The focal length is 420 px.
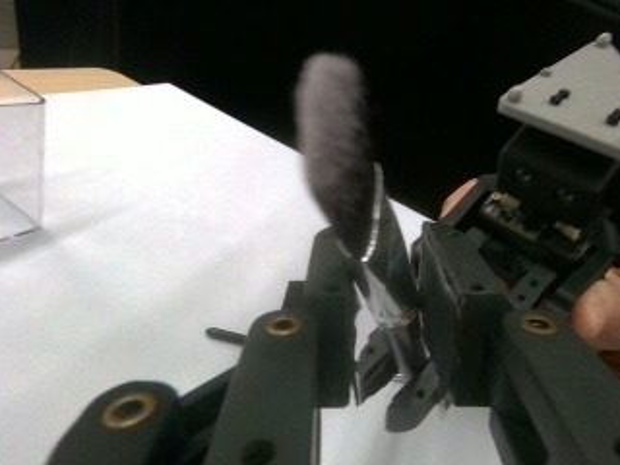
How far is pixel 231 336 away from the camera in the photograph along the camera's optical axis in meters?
0.253

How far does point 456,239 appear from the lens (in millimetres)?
92

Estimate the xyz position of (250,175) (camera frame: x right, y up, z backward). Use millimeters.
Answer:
(-59, 58, -435)

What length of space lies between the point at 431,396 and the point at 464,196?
103 mm

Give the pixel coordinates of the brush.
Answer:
[343,154]

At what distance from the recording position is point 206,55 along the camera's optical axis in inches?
43.77

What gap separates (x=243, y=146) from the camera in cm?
48.4

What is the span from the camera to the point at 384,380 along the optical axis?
160 millimetres

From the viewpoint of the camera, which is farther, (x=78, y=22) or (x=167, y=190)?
(x=78, y=22)

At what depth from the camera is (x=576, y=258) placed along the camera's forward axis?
0.543ft

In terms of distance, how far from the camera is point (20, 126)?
0.765ft

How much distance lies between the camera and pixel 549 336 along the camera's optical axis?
6.2cm

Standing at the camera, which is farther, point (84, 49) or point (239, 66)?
point (84, 49)

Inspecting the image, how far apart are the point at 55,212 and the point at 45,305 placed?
0.286ft

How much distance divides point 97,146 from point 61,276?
0.169m

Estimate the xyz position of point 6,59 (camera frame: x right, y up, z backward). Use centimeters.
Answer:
(-99.5, 57.3, -147.6)

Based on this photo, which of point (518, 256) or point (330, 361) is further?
point (518, 256)

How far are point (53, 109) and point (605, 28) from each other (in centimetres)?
90.3
